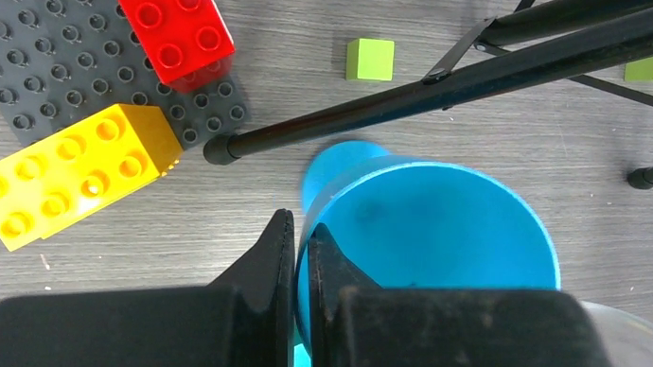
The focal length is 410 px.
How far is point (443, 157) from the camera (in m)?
0.311
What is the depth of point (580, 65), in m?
0.123
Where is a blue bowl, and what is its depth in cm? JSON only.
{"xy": [434, 229], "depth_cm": 16.8}
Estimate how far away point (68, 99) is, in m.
0.236
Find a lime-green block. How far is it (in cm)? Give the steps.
Position in the image: (370, 52)
Endpoints: (347, 59), (393, 60)
Span in the image = sqrt((393 - 347)**2 + (60 - 59)**2) = 46 px
Actual span ~ 2.9 cm
Distance = focal length * actual span / span in the image = 410 * 2.9 / 46 = 25.8 cm
